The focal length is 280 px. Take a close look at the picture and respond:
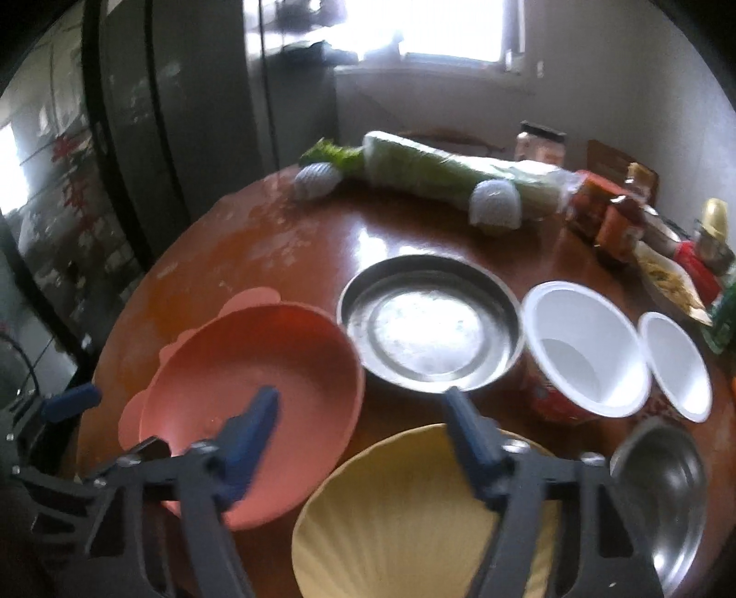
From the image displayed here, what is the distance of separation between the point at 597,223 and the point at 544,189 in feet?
0.364

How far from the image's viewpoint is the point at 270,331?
0.195 metres

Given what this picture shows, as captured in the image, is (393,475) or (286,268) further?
(286,268)

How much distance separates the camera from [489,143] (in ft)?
3.342

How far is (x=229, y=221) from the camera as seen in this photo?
35.9 centimetres

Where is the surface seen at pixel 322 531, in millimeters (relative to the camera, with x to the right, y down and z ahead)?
(-19, 102, 104)

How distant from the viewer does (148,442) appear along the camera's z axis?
99 millimetres

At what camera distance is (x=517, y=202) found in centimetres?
27.2

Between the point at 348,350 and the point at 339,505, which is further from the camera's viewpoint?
the point at 348,350

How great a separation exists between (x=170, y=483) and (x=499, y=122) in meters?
1.455

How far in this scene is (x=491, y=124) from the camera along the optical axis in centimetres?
98.3

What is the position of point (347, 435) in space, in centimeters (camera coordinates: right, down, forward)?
(-0.8, 6.0, 13.1)

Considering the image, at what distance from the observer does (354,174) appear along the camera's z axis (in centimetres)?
38.7

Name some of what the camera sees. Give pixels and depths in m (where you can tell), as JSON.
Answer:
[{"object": "small steel bowl", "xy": [663, 487]}, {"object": "yellow fluted plate", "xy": [395, 514], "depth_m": 0.121}, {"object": "small white bowl", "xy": [676, 363]}, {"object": "steel dish", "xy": [432, 322], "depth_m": 0.220}, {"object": "large white bowl", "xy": [584, 349], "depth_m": 0.178}]

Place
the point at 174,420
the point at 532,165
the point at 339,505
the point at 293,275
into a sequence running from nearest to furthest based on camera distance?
the point at 339,505, the point at 174,420, the point at 293,275, the point at 532,165

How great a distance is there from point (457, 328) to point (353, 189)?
0.303 meters

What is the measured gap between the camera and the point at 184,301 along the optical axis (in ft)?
0.805

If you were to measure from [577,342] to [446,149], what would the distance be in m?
1.230
